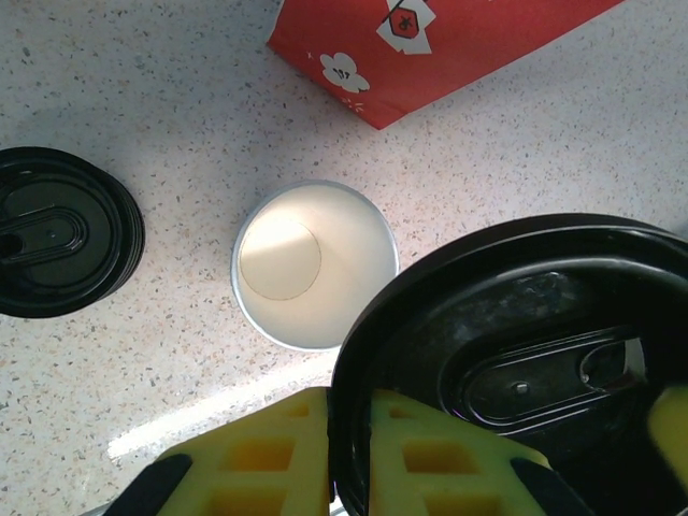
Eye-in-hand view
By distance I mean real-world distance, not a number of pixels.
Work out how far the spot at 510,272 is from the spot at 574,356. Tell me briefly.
Approximately 0.043 m.
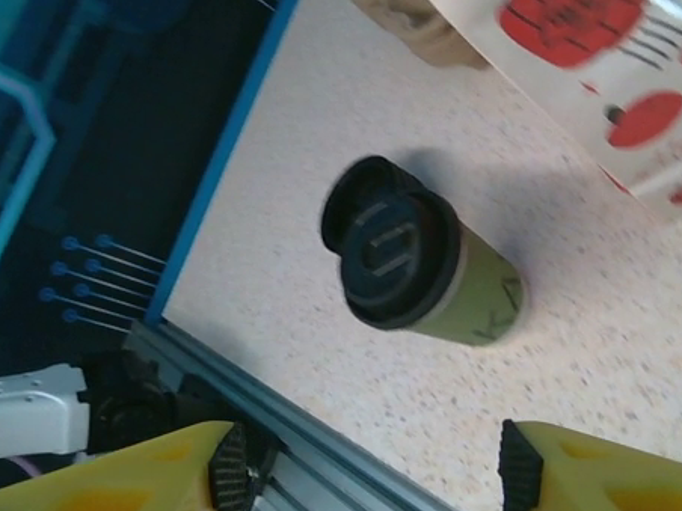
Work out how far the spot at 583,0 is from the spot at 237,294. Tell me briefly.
Approximately 0.540 m.
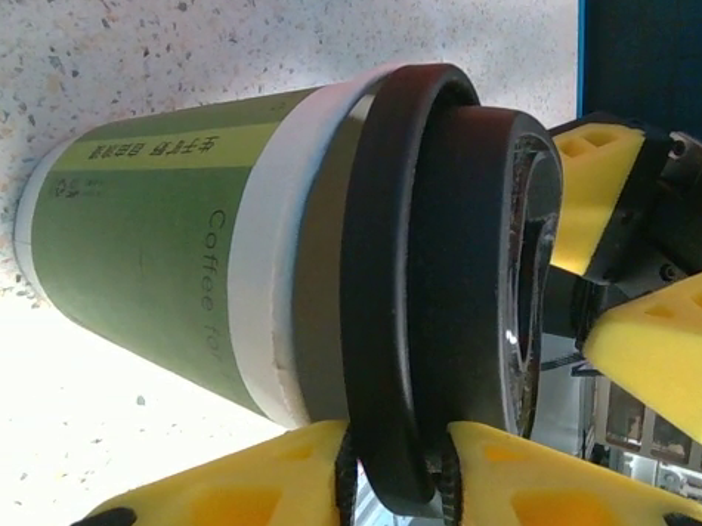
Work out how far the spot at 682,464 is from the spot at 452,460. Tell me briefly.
Approximately 1.077 m.
